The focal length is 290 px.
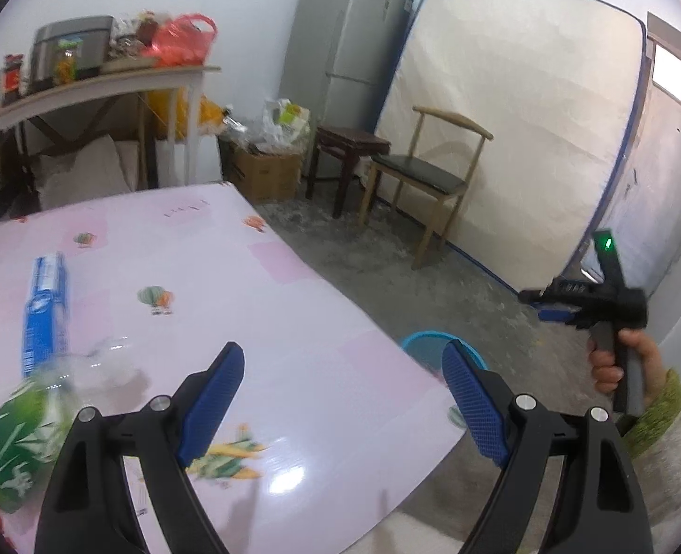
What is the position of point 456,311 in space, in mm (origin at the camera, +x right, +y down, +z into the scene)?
(486, 147, 1139)

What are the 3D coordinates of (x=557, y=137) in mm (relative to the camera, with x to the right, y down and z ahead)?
(1063, -680, 990)

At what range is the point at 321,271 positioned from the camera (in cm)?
116.6

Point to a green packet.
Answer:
[10,445]

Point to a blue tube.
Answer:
(45, 309)

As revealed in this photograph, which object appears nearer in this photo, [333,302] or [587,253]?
[333,302]

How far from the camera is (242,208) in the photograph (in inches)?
18.60

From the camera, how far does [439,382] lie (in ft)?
0.896

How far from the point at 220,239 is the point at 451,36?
71.01 inches

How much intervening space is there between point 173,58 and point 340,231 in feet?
3.639

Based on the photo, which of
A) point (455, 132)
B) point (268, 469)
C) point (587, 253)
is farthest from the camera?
point (587, 253)

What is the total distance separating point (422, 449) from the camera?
0.206 m

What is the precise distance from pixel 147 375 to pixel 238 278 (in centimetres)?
16.2

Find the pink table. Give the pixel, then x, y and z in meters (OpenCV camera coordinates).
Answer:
(296, 300), at (-0.050, 0.027, 0.324)

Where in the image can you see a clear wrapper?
(104, 370)

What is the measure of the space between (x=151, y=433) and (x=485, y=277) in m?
1.592

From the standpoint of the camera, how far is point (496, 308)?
1.216 m

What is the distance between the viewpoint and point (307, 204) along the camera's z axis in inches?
63.79

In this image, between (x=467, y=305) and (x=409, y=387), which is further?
(x=467, y=305)

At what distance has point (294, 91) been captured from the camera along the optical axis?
1.710 metres

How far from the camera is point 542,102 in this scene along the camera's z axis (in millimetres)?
980
